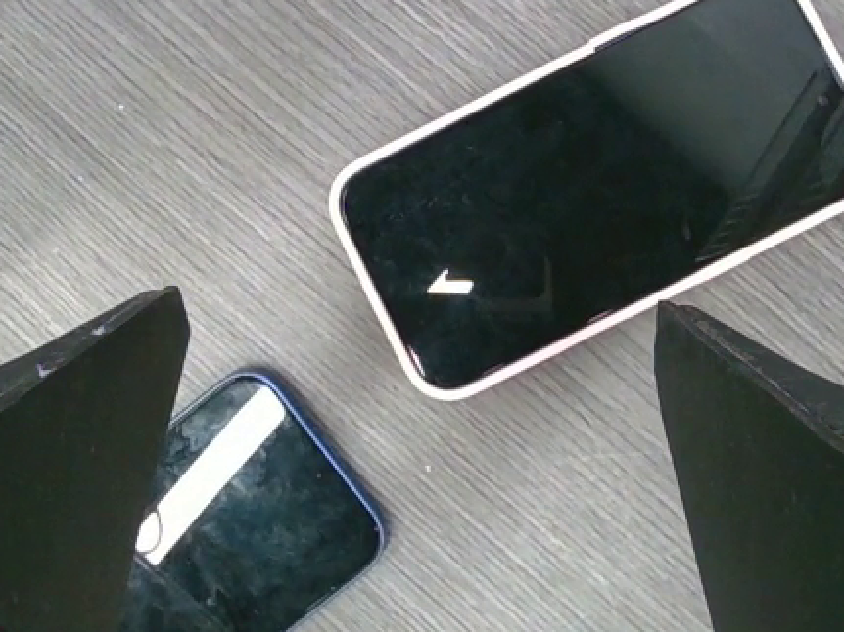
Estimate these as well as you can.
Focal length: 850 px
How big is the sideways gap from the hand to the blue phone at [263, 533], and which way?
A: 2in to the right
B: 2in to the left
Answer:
B
